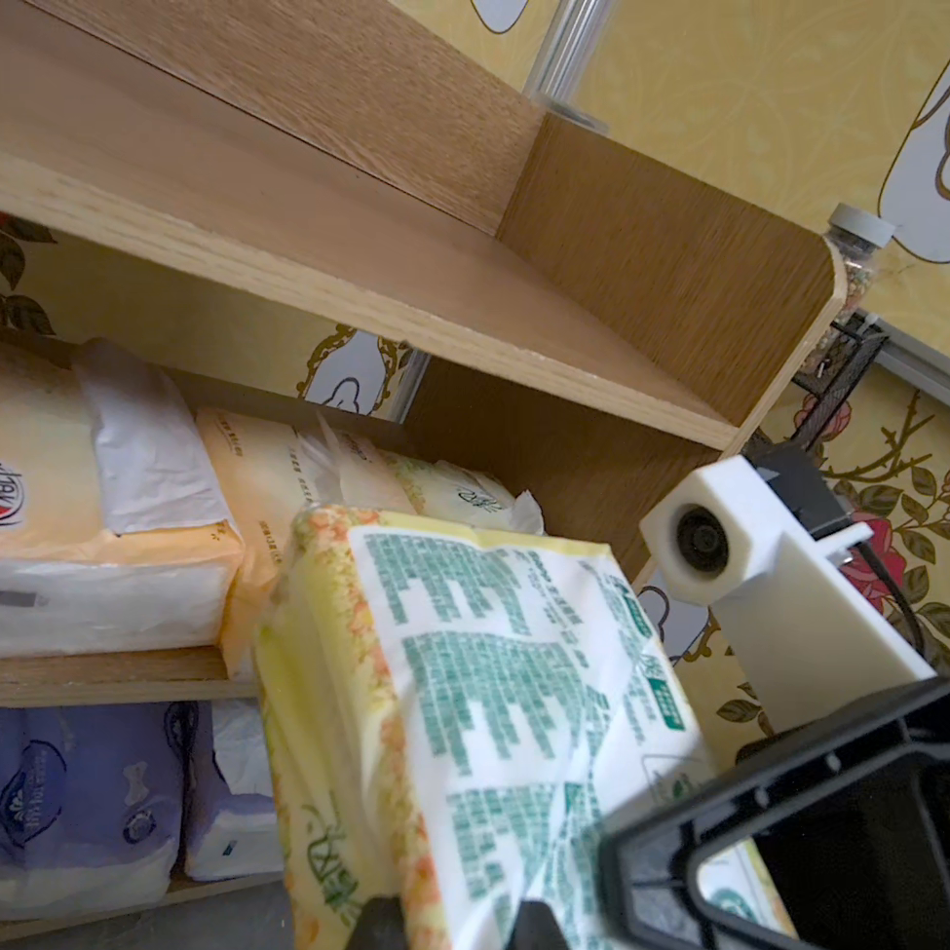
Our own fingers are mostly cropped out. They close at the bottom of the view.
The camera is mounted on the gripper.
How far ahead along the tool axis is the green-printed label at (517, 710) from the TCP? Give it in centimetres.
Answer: about 3.0 cm
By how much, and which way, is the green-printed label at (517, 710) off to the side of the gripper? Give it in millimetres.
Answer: right: 13 mm
